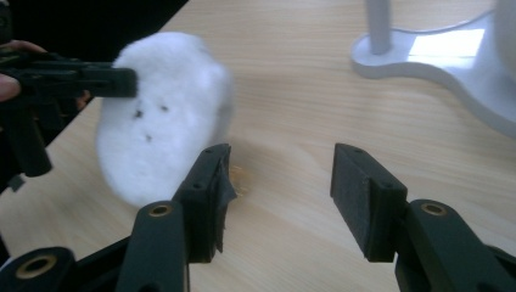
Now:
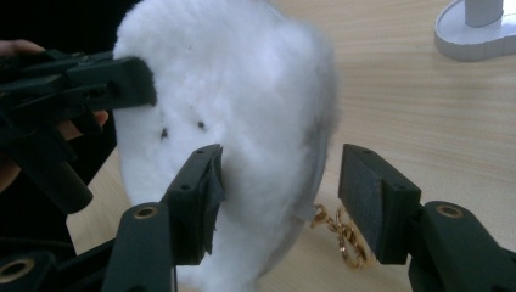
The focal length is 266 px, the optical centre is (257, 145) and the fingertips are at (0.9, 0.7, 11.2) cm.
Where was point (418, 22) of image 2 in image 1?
[341, 46]
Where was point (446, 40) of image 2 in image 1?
[356, 61]
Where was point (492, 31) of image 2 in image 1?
[385, 58]
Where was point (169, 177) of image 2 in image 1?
[138, 140]
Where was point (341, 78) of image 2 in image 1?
[280, 84]
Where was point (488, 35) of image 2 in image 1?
[383, 61]
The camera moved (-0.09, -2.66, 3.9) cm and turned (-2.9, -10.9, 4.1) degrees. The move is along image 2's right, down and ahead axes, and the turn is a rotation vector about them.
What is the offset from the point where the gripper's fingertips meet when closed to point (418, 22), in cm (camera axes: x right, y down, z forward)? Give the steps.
Match in image 1: (341, 46)
Lens distortion: small
Corrected for the turn = (341, 46) rotated by (2.9, 10.9, -4.1) degrees = (395, 13)
Parallax in x = 395 − 418 = -23 px
Pixels from centre = 395 − 257 = 138 px
Depth = (focal length × move right − pixels from centre × move ahead) / parallax = (266 × (-0.09) − 138 × 3.9) / (-23) = (-23.94 − 538.2) / (-23) = -562.14 / (-23) = 24.4 cm
Right of the camera ≈ 14.9 cm
Down from the camera ≈ -11.5 cm
From the fingertips = (right, down, depth) − fingertips = (14.9, -11.5, 24.4) − (0.9, 0.7, 11.2) = (14.0, -12.2, 13.2) cm
Between the fingers? no
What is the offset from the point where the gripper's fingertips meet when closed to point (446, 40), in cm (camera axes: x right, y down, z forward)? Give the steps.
Match in image 1: (356, 61)
Lens distortion: small
Corrected for the turn = (356, 61) rotated by (2.9, 10.9, -4.1) degrees = (414, 27)
Parallax in x = 414 − 446 = -32 px
Pixels from centre = 414 − 257 = 157 px
Depth = (focal length × move right − pixels from centre × move ahead) / parallax = (266 × (-0.09) − 157 × 3.9) / (-32) = (-23.94 − 612.3) / (-32) = -636.24 / (-32) = 19.9 cm
Right of the camera ≈ 14.3 cm
Down from the camera ≈ -8.0 cm
From the fingertips = (right, down, depth) − fingertips = (14.3, -8.0, 19.9) − (0.9, 0.7, 11.2) = (13.4, -8.7, 8.7) cm
Between the fingers? no
